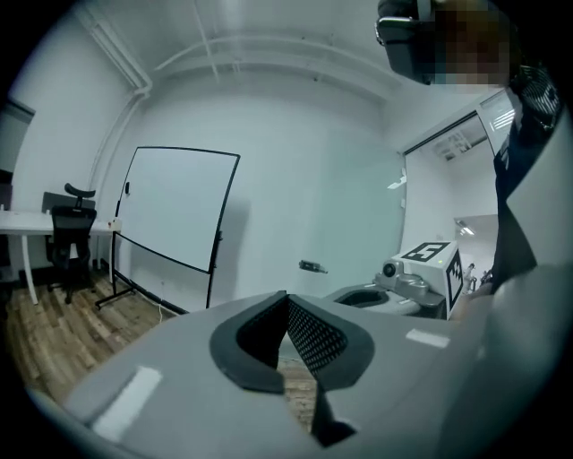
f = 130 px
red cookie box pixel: No red cookie box visible
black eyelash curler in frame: No
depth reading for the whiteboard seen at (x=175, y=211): 88.9 cm
